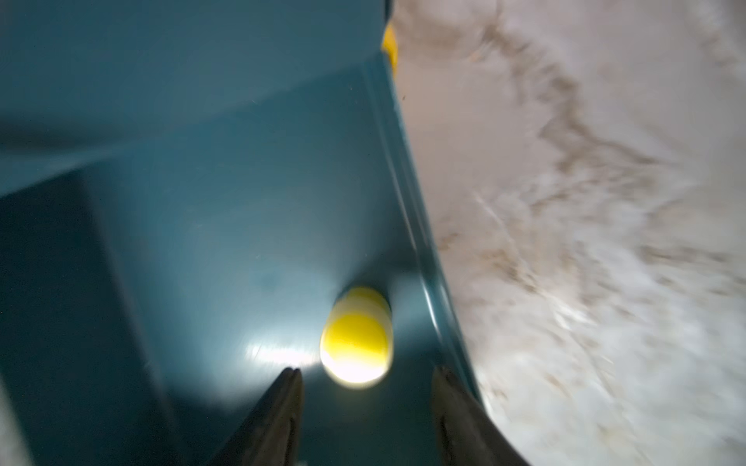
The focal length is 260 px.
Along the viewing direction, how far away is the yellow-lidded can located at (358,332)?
11.8 centimetres

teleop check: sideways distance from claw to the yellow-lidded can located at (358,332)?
Left: 0.5 centimetres

